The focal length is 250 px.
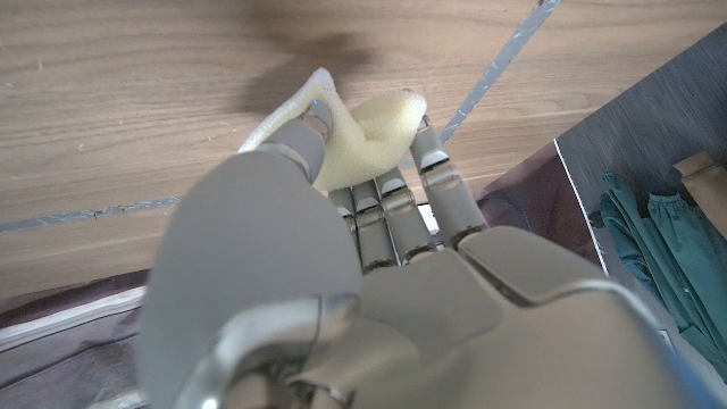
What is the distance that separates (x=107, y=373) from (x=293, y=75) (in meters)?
0.602

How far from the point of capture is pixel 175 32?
0.126m

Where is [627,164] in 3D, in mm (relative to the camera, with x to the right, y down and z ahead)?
(1246, -198, 1167)

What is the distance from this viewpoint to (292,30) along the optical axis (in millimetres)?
139

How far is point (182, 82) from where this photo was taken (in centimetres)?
15.1

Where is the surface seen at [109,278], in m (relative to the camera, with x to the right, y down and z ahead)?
(-0.465, 0.117, 0.473)

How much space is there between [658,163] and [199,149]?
163.6 cm

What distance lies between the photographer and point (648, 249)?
41.92 inches

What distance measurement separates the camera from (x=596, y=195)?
50.82 inches

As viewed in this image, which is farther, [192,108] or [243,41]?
[192,108]

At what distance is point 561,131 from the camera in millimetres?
356

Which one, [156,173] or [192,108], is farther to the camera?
[156,173]

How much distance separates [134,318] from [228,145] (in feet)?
1.583

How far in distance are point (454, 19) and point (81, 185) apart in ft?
1.032

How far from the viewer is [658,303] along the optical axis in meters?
1.136

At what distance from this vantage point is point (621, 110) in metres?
1.165

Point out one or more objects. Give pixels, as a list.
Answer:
- sponge (366,139)

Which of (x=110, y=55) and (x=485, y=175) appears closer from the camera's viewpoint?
(x=110, y=55)
